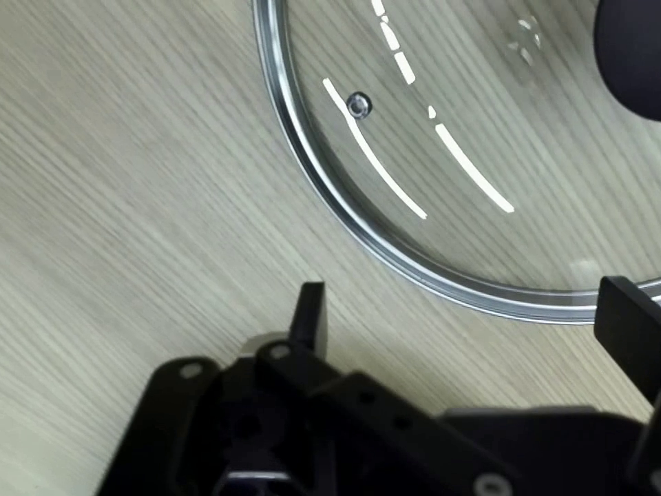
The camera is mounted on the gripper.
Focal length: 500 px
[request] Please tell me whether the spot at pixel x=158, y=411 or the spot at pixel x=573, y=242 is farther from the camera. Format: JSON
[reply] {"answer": "spot at pixel x=573, y=242"}
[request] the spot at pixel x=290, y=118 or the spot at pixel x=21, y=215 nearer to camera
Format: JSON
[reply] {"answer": "spot at pixel x=290, y=118"}
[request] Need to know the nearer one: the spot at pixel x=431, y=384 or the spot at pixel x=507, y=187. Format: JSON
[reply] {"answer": "spot at pixel x=507, y=187"}
